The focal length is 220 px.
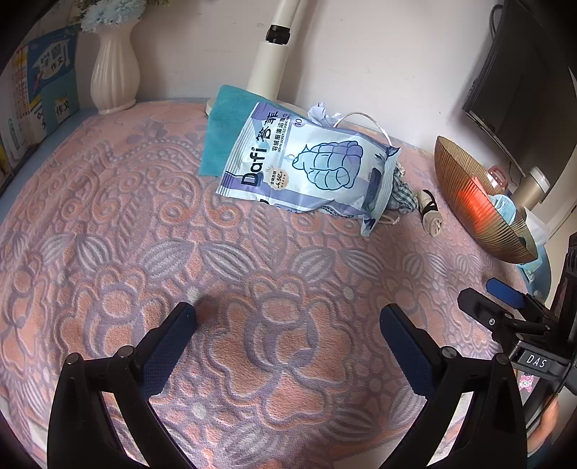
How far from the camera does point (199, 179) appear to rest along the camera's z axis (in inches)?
6.84

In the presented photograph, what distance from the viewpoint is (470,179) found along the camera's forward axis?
189 mm

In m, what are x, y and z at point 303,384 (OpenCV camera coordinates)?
(0.009, 0.078, 0.103)

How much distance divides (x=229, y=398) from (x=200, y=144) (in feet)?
0.728

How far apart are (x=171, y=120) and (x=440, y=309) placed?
14.06 inches

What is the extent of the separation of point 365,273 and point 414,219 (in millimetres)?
118

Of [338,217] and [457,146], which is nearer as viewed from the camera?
[338,217]

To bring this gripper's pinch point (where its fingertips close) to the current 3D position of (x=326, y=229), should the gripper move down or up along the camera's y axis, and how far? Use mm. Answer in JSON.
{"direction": "up", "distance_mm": 44}

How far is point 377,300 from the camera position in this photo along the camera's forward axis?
0.484ft

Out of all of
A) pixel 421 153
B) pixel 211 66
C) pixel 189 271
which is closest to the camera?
pixel 189 271

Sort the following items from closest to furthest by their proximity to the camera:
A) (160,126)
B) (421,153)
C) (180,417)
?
(180,417) → (160,126) → (421,153)

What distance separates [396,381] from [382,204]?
13.5 cm

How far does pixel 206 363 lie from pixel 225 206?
11.3 cm

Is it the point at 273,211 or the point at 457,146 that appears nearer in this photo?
the point at 273,211

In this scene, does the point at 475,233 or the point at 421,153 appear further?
the point at 421,153

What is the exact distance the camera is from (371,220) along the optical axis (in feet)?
0.559

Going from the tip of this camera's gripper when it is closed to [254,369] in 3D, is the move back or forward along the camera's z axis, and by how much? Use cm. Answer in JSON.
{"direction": "back", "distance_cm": 2.8}

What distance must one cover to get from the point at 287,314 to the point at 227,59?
0.389 meters

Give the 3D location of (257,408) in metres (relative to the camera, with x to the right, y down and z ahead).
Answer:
(-0.015, 0.086, 0.090)

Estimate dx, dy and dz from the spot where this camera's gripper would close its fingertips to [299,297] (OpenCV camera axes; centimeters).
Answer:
(0.9, 0.0, 0.6)

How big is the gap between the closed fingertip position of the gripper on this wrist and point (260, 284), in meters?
0.019

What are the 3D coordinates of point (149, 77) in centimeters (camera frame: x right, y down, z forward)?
(-24.4, -29.1, 25.6)

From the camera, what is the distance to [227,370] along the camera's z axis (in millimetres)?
98

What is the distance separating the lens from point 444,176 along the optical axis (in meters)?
0.244

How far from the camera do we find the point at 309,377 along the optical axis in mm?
106

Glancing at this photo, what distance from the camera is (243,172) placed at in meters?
0.165

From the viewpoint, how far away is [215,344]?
10.5 cm
